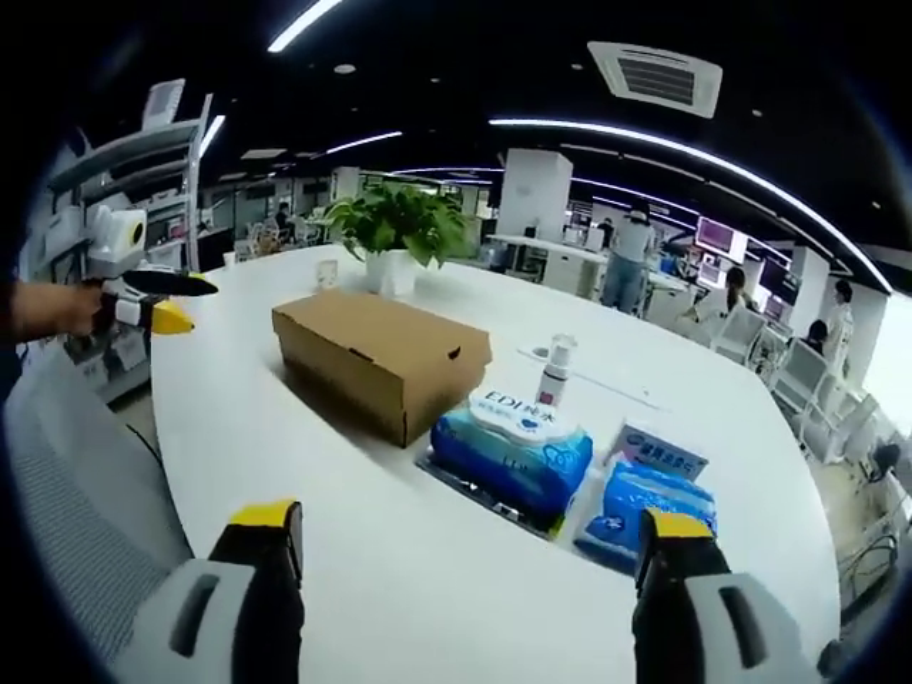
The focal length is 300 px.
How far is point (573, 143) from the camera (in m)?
3.914
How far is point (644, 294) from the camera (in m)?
2.576
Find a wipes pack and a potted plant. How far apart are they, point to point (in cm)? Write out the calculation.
Wipes pack: pixel (502, 442), depth ≈ 25.2 cm
Potted plant: pixel (394, 228), depth ≈ 64.4 cm
Offset across the image ≈ 44.9 cm
Depth offset = 64.4 − 25.2 = 39.2 cm
Total distance = √(offset across the image² + depth offset²) = √(44.9² + 39.2²) = 59.6 cm
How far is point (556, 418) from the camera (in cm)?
27.6
